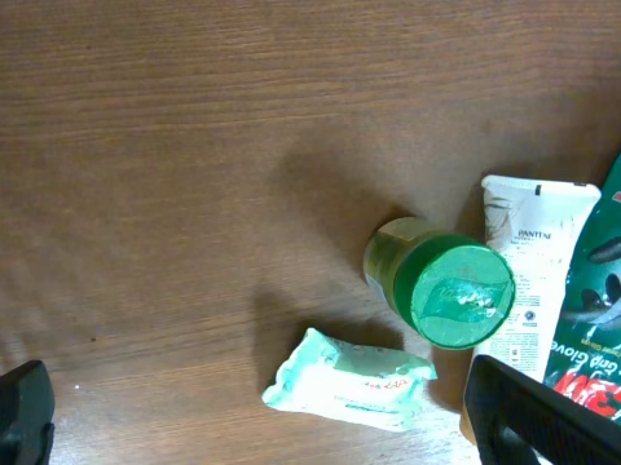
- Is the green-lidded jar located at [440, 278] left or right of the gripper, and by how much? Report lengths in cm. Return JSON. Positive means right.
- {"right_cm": 10.2}
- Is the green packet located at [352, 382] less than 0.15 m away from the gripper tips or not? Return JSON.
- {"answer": false}
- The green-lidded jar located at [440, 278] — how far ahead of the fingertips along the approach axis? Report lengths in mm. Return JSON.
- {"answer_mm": 133}
